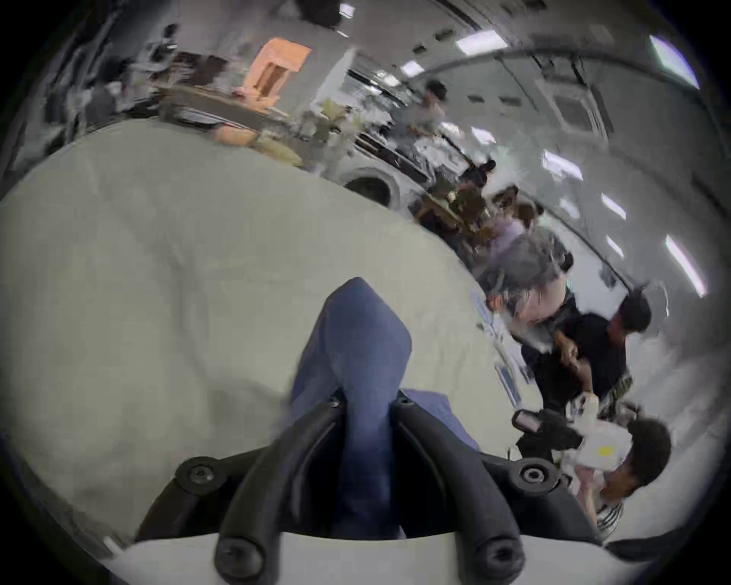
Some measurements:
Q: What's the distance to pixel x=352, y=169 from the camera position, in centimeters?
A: 118.5 cm.
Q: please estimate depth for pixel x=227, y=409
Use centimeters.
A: 17.4 cm.
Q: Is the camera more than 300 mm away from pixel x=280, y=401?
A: No.
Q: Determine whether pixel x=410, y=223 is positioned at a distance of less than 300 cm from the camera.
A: Yes.
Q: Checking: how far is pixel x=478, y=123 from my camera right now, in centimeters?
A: 536.3 cm.
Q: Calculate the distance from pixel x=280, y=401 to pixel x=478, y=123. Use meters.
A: 8.880 m.
